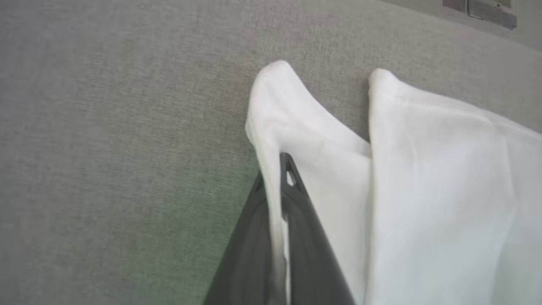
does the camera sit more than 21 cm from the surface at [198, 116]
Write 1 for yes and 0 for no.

0

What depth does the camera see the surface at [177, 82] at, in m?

0.110 m.

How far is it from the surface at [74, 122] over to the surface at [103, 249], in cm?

6.7 cm.

